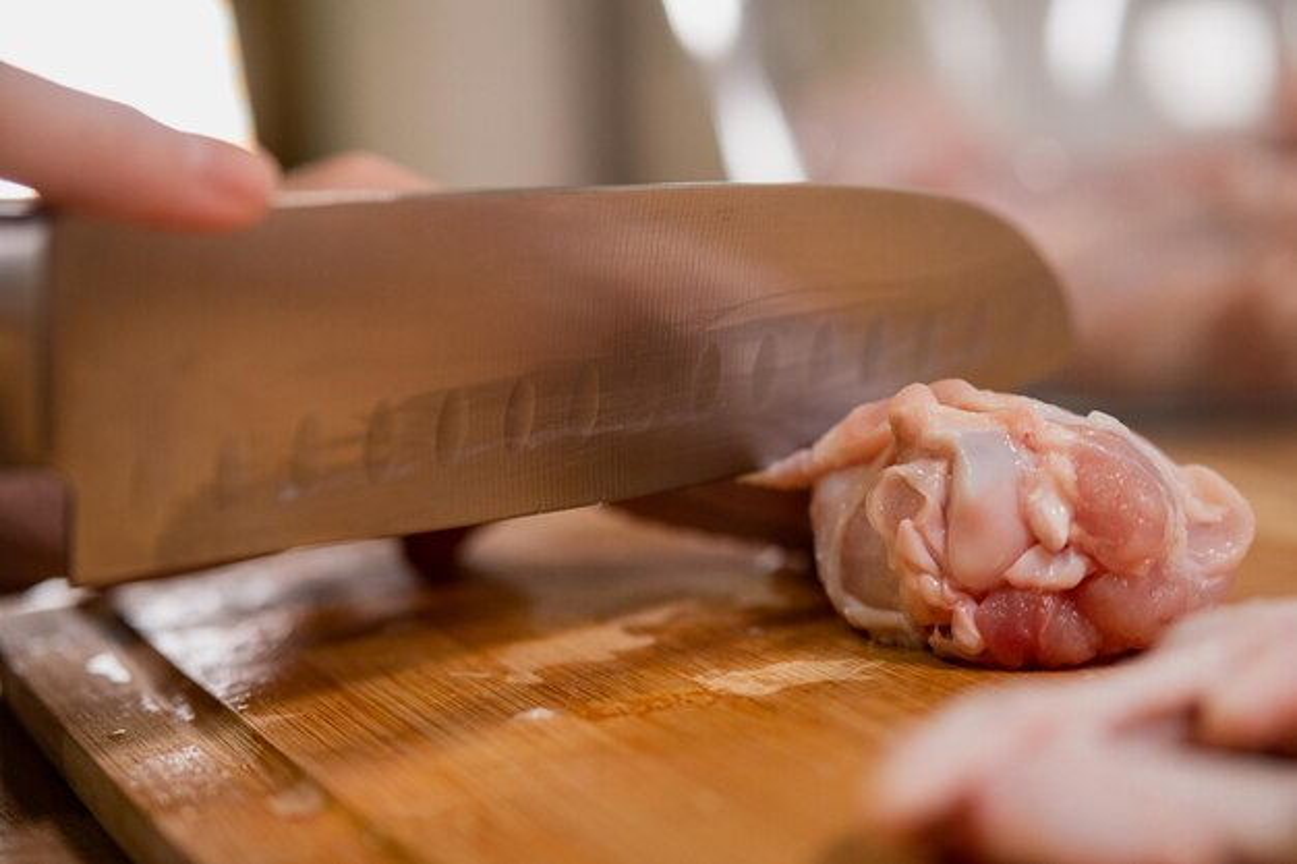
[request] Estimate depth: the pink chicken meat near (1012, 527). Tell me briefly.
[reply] About 39.0 centimeters from the camera.
